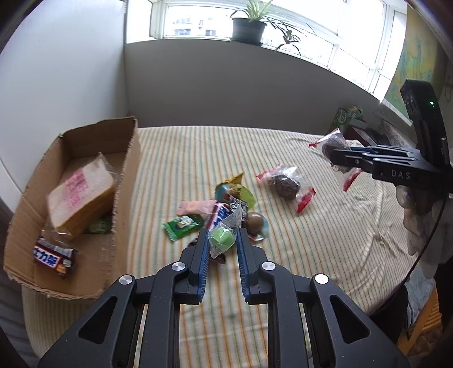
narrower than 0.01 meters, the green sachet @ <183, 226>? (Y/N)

N

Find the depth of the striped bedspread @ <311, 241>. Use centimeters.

20.3 centimeters

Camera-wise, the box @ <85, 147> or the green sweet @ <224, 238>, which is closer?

The green sweet

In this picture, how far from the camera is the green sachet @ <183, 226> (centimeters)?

19.2 centimeters

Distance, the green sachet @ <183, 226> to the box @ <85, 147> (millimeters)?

238 millimeters

